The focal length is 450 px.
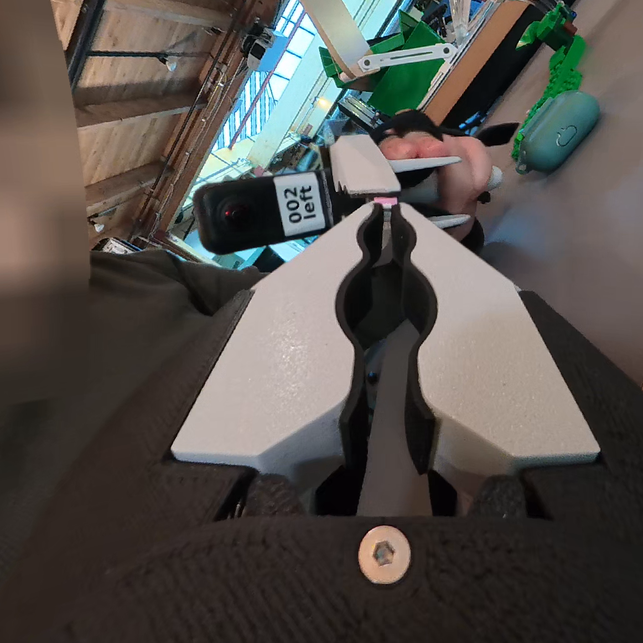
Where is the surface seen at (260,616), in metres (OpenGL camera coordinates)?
(-0.005, -0.029, -0.053)

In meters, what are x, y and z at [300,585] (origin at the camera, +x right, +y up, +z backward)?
(-0.001, -0.027, -0.054)

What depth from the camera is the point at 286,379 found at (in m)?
0.081

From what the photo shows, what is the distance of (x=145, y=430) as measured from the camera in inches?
3.02

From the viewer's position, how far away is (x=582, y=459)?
0.208 ft

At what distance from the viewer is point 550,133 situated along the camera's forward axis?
0.249 m

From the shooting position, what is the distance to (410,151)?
0.740 ft

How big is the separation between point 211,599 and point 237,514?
0.043 feet

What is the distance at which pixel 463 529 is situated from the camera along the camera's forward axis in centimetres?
5.5

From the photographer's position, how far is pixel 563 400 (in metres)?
0.070

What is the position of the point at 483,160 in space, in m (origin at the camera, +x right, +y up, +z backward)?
(0.099, 0.098, -0.244)

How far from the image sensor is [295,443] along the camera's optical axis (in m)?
0.072

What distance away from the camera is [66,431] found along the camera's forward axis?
28.1cm
